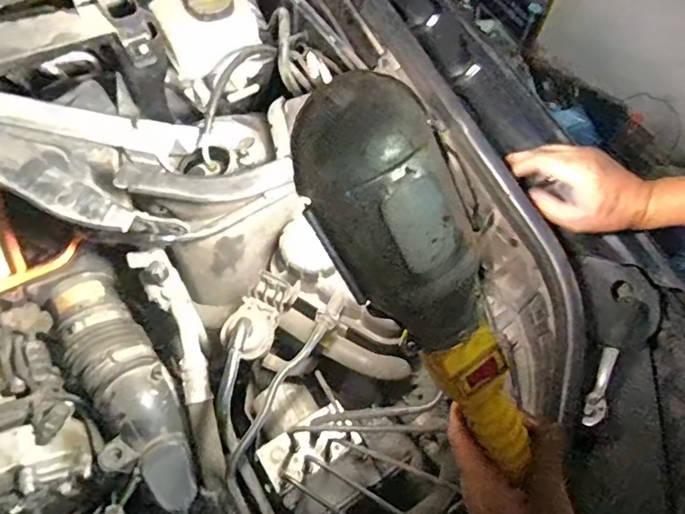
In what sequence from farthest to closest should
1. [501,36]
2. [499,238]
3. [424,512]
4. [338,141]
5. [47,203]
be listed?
[501,36] > [499,238] > [424,512] > [47,203] > [338,141]

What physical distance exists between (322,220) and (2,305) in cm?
44.7

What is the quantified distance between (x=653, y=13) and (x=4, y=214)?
178.0cm

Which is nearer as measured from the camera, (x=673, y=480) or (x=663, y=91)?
(x=673, y=480)

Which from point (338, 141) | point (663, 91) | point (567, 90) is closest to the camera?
point (338, 141)

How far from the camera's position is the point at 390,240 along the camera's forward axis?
26.9 cm

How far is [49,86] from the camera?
0.707 m

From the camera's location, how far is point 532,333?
566 millimetres

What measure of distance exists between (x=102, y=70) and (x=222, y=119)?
0.714 feet

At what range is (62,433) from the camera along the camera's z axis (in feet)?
1.742

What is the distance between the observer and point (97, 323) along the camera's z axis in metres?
0.546

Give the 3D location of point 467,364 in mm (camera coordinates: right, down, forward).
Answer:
(77, 66, 323)

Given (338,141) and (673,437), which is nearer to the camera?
(338,141)

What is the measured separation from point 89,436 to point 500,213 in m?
0.501

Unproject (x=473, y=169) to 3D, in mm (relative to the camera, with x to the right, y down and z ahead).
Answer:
(145, -97, 583)

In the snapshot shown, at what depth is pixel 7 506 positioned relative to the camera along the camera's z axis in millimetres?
480

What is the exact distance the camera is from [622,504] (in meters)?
0.471

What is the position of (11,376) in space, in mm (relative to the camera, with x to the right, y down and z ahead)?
(-339, 122, 537)

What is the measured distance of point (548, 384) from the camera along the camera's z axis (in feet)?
1.700

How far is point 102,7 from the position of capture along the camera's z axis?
56.0cm

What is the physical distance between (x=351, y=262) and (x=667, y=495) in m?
0.402

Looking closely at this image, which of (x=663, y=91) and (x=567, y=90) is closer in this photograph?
(x=663, y=91)

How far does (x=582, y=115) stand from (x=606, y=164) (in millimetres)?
1495
